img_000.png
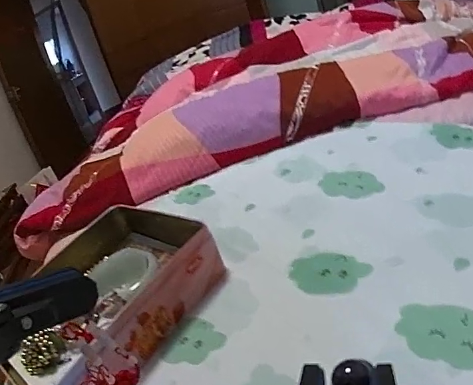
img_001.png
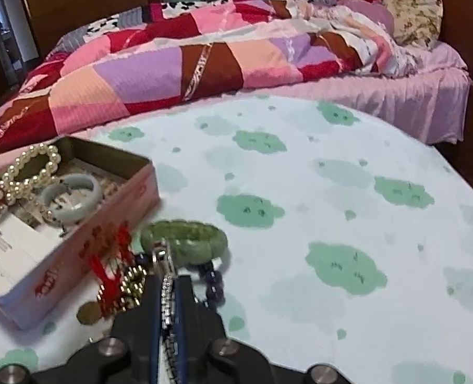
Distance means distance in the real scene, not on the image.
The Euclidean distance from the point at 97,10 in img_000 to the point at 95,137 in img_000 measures one hundred seventy-six centimetres.
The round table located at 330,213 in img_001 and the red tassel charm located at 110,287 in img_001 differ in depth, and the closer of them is the red tassel charm.
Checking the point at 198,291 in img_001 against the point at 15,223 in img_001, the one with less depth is the point at 198,291 in img_001.
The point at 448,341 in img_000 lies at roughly twenty centimetres from the camera.
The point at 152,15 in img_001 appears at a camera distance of one hundred seventy-eight centimetres.
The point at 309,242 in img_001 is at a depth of twenty-seven centimetres.
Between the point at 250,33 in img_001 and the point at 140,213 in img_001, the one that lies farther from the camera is the point at 250,33 in img_001.
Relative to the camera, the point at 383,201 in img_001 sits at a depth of thirty centimetres.
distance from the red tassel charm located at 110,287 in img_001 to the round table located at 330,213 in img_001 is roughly twenty-one centimetres
